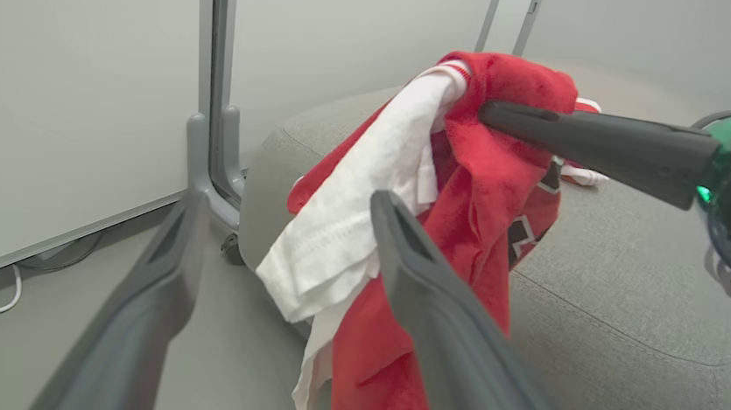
For the hanging jersey near [469, 238] and point [619, 401], whose distance to the camera is larger?
point [619, 401]
How far is point [221, 399] from me, looking through this camera? No need to be exact.
approximately 58 cm
Can you tell how far point [51, 343] is from the camera? No need to be exact.
approximately 58 cm
